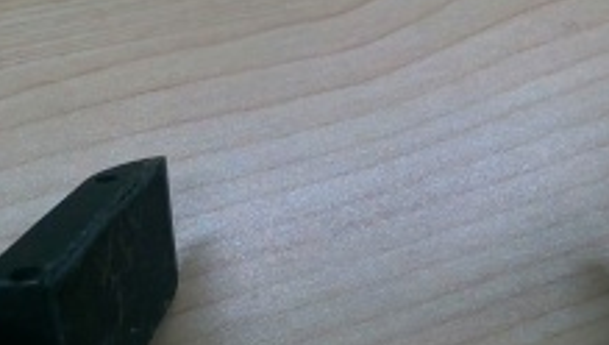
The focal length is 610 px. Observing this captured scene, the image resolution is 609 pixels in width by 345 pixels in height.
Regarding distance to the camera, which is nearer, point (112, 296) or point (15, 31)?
point (112, 296)

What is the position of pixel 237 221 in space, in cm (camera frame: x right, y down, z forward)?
(-1.2, 0.9, 11.0)

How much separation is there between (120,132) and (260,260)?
3.9 cm

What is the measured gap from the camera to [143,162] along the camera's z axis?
88 millimetres

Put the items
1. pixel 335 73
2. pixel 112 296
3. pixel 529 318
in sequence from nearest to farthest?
pixel 112 296 < pixel 529 318 < pixel 335 73

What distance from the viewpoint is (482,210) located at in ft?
0.35

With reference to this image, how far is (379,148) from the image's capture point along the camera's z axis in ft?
0.38

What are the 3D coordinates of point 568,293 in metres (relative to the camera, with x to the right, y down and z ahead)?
(0.045, 0.021, 0.100)

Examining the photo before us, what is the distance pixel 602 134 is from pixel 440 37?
0.04 metres

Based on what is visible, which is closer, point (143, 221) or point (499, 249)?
point (143, 221)

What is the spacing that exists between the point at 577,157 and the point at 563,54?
0.081 ft

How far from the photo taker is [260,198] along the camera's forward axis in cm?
11.2

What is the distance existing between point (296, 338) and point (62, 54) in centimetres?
7.7

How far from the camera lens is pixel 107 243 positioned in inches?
2.80

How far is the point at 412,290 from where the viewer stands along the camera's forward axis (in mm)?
102

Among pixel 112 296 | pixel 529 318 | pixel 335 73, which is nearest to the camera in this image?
pixel 112 296

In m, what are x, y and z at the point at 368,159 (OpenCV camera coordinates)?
(0.012, -0.002, 0.114)

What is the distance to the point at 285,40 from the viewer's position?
12.8 cm

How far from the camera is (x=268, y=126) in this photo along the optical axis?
0.12 metres

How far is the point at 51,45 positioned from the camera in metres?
0.13

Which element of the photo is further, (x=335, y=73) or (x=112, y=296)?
(x=335, y=73)

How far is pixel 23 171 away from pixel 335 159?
0.192 ft

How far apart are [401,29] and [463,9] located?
1.5cm
